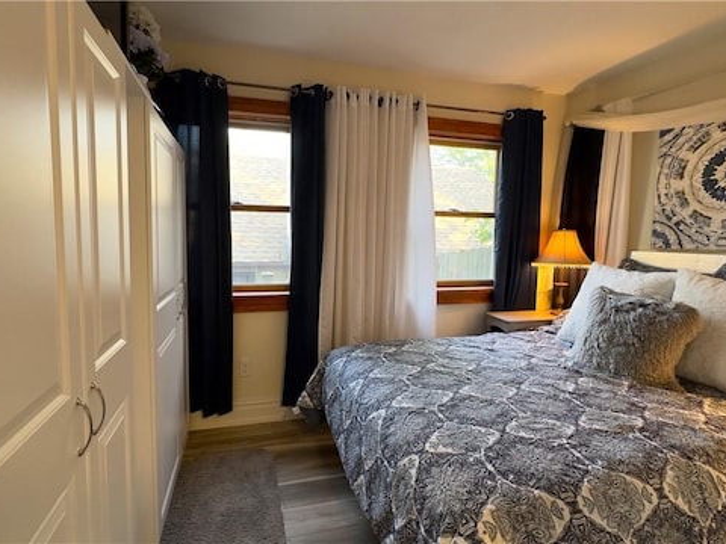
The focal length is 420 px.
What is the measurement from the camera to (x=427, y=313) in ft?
9.42

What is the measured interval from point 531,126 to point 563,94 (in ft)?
1.47

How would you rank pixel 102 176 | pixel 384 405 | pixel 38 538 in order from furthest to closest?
pixel 384 405
pixel 102 176
pixel 38 538

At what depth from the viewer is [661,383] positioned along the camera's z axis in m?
1.68

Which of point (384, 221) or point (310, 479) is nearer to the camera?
point (310, 479)

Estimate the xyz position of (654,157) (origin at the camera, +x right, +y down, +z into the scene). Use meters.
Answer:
(1.84, -0.72, 2.74)

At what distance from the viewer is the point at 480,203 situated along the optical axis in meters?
3.16

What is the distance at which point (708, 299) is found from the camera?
177cm

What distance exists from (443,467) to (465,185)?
93.0 inches

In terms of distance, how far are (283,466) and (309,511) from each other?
0.40m

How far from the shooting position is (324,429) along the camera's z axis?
8.57 ft

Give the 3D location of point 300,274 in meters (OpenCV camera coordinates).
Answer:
(-0.40, 0.01, 2.60)

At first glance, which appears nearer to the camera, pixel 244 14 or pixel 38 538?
pixel 38 538

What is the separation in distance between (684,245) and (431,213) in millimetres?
1459

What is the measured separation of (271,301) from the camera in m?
2.63

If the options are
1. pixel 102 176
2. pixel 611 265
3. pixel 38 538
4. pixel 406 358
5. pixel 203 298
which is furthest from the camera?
pixel 611 265

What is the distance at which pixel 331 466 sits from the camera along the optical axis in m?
2.22

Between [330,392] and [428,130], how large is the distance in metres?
1.86

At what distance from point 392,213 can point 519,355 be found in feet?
3.87

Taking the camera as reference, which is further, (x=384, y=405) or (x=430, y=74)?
(x=430, y=74)

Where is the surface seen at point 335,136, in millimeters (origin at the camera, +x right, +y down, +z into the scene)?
(-178, -834, 2567)

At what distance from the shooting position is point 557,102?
317cm

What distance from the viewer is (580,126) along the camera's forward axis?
2994 millimetres
